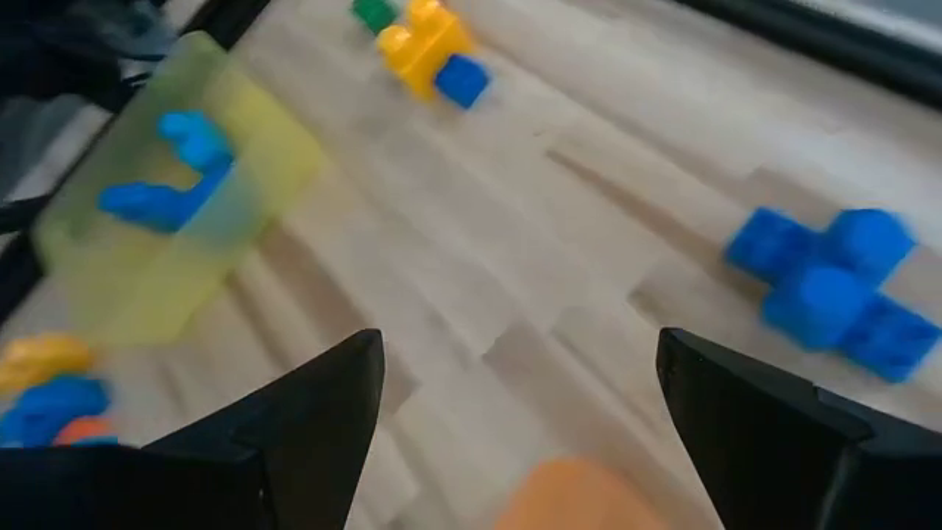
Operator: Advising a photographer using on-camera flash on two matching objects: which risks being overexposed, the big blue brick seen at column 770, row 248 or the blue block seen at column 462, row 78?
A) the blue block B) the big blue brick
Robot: B)
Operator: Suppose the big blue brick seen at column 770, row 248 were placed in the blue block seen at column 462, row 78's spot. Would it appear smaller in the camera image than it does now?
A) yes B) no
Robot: A)
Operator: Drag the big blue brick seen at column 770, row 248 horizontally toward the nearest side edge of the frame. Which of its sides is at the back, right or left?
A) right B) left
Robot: B)
